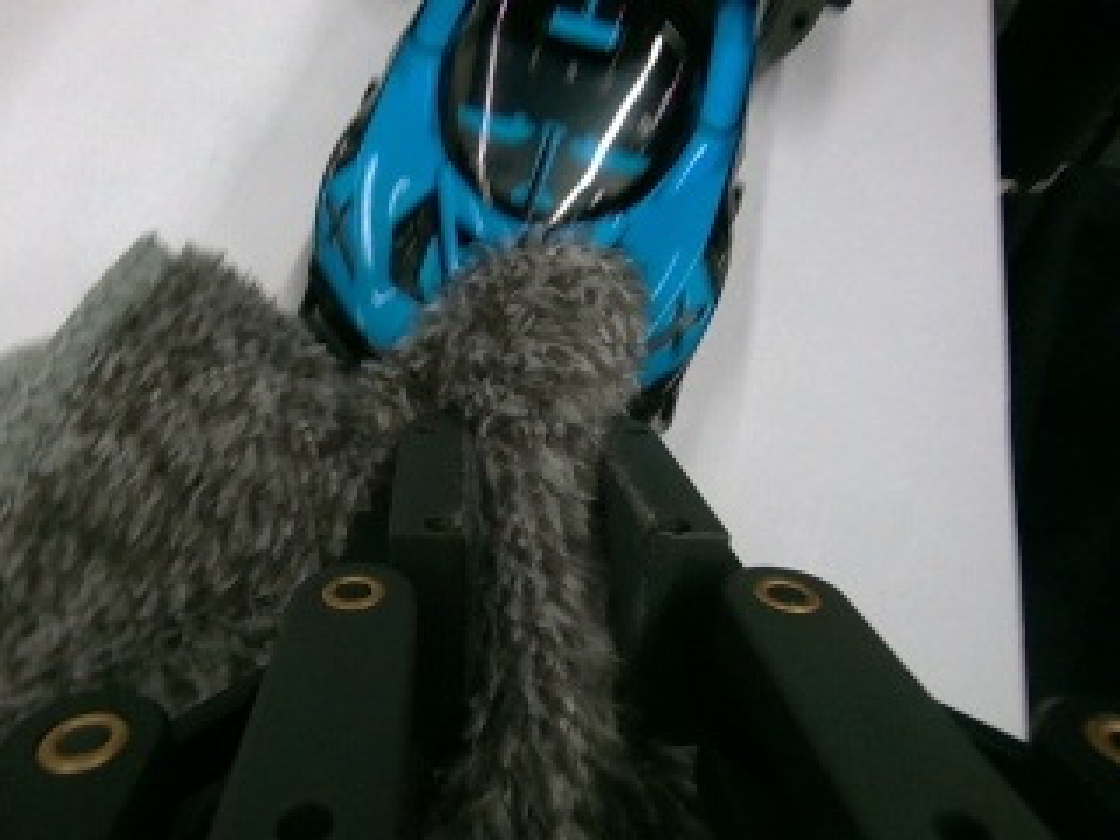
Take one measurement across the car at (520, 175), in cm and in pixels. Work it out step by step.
Real size ≈ 6.6 cm
Opposite edges: (340, 138), (728, 218)
Apparent size = √((728 - 340)² + (218 - 138)²) = 396 px
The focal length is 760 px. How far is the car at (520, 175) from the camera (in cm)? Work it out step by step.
Distance = focal length · real size / apparent size = 760 · 6.6 / 396 = 12.7 cm
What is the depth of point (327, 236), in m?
0.109
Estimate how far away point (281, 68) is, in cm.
16.3
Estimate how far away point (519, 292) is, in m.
0.094
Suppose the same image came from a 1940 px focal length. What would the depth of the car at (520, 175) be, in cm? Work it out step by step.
Distance = focal length · real size / apparent size = 1940 · 6.6 / 396 = 32.3 cm
